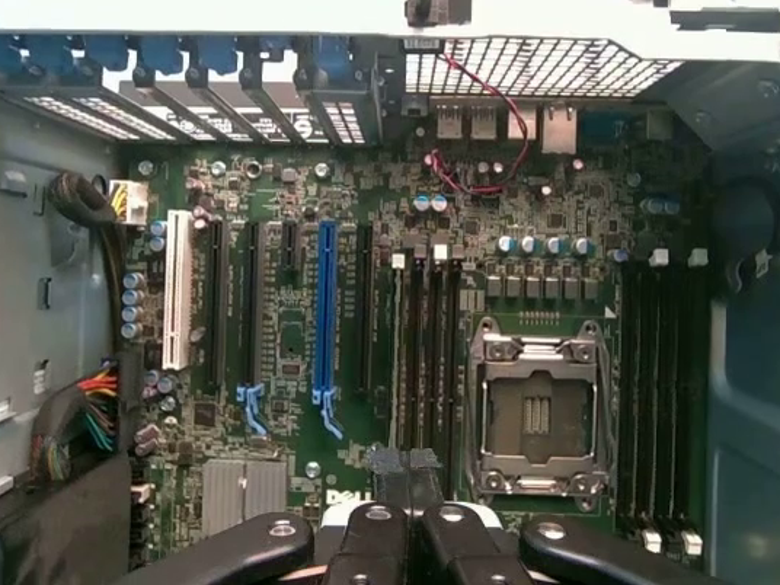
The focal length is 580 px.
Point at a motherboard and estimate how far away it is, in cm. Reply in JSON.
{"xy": [333, 307], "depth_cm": 31.4}
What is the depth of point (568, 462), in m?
0.305
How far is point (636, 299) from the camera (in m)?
0.310
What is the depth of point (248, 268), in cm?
31.2
